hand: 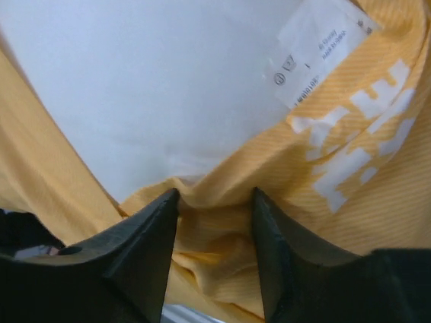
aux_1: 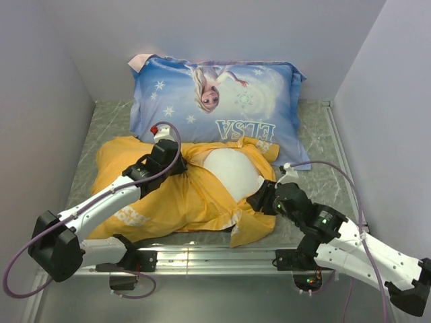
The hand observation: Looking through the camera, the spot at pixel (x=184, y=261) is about 154 mm away.
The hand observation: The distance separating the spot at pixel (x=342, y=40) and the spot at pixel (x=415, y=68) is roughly 32 mm.
